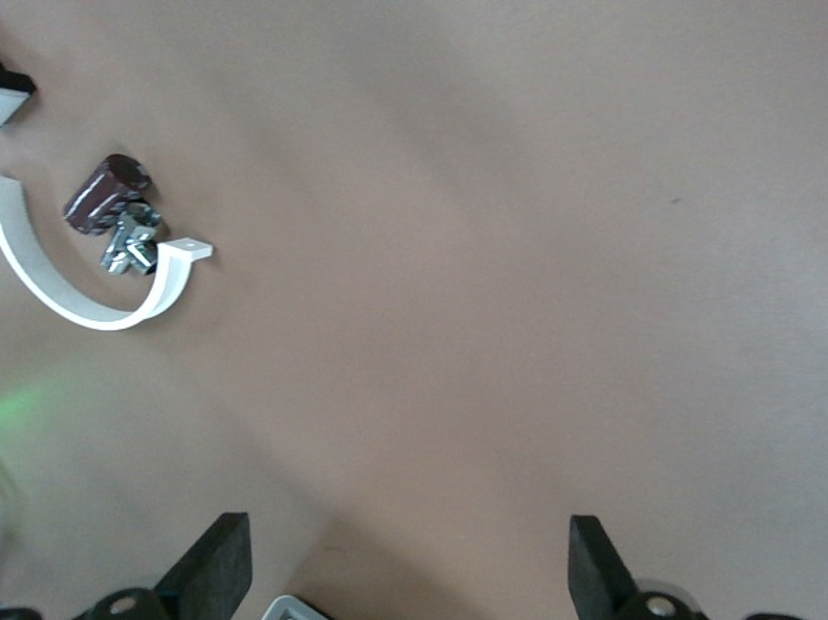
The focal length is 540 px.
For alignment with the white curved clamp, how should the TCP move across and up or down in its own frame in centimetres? Left: 32.1 cm / up: 12.6 cm
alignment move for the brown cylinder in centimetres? Left: 20.6 cm / up: 15.0 cm
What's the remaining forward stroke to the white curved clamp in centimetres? 25.9 cm
